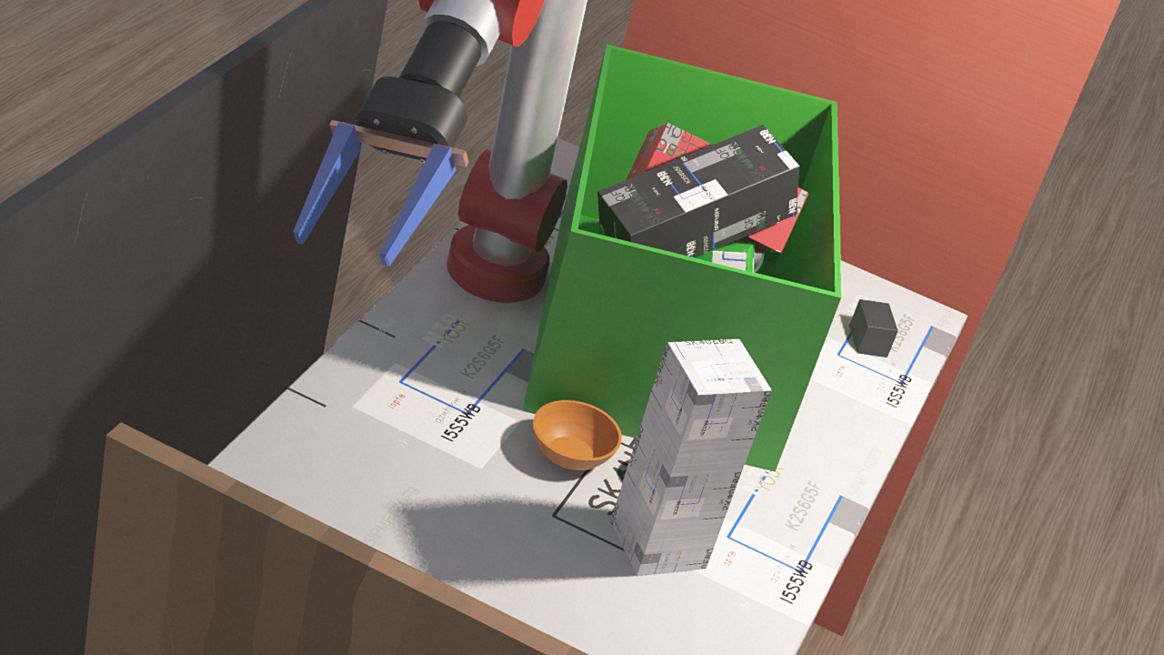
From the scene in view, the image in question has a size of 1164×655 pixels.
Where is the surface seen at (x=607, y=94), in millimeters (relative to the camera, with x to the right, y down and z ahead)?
(28, -257, 2091)

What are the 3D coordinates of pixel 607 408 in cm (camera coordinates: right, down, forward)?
(2.5, 7.9, 186.9)

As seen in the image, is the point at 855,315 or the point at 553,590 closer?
the point at 553,590

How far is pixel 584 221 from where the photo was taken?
2.175 metres

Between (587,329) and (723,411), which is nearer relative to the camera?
(723,411)

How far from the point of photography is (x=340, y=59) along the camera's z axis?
227.6 centimetres

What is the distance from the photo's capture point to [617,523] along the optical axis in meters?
1.765

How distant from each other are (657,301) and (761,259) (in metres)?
0.274

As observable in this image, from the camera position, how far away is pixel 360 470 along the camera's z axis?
1759 millimetres

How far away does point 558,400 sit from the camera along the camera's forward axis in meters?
1.870

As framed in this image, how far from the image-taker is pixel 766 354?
1.813 meters

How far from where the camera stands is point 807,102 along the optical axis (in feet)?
6.799

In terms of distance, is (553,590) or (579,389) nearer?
(553,590)

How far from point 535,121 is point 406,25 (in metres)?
2.186

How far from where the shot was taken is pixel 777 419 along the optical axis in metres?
1.857

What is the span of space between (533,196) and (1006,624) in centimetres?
133.6

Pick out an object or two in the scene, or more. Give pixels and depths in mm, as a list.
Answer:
- box (688,455): 1649 mm
- block (873,328): 2072 mm

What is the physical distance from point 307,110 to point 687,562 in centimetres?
81.2
